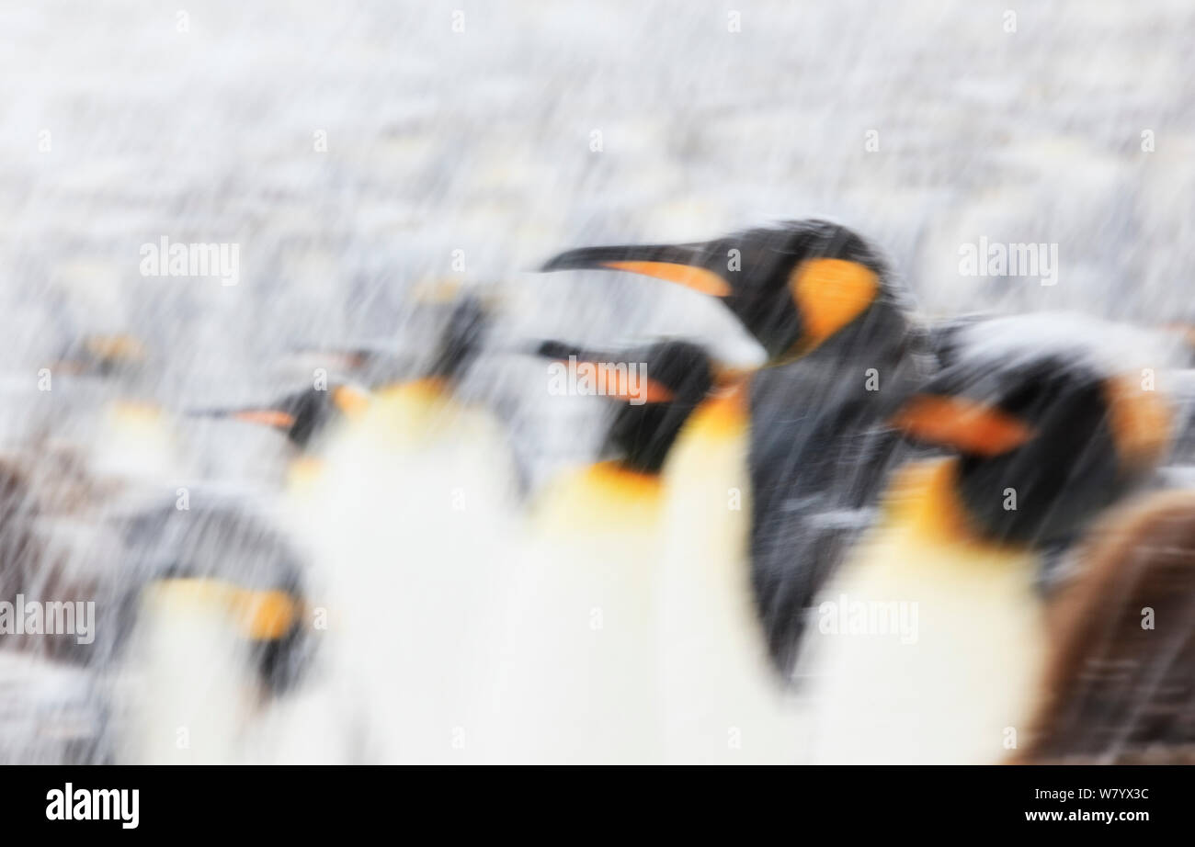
Prompt: What depth would a depth sensor at the camera report for the king penguin at <416, 555>? [meters] Reply in plain English.
Response: 1.30 m or so.

